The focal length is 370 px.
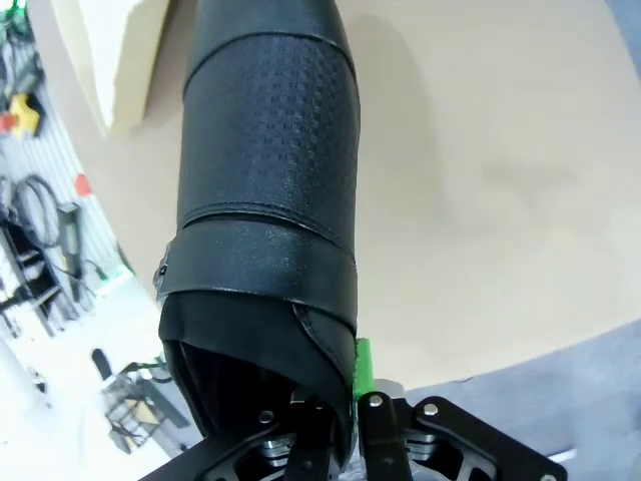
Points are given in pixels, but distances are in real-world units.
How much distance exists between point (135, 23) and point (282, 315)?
0.24 m

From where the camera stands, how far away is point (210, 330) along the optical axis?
0.10 meters

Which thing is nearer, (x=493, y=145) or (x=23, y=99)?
(x=493, y=145)

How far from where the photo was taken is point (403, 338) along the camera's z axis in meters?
0.34

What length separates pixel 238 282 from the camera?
0.317 ft

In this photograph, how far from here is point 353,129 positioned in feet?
0.41

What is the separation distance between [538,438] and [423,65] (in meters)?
1.68

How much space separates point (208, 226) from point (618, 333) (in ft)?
4.84

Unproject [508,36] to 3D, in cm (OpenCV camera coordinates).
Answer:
(14.0, -15.2, 20.0)

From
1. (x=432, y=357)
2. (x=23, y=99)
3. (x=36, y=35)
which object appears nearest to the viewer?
(x=432, y=357)

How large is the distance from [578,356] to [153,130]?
1.46 meters

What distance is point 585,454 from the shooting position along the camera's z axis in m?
1.18

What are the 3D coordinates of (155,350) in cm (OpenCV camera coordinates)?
(-26.1, 16.6, 56.6)

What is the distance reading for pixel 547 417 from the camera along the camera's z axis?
120.1cm

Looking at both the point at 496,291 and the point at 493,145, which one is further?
the point at 496,291

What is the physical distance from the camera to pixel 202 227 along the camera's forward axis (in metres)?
0.11

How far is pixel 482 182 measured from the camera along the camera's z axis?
0.25 metres

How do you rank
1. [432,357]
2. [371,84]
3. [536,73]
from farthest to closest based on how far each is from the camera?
[432,357]
[371,84]
[536,73]

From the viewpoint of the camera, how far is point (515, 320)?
28.1 cm

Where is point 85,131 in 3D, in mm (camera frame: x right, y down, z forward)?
(-307, -164, 416)

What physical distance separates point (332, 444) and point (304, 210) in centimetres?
6.7

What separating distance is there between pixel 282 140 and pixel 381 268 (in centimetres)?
22.4
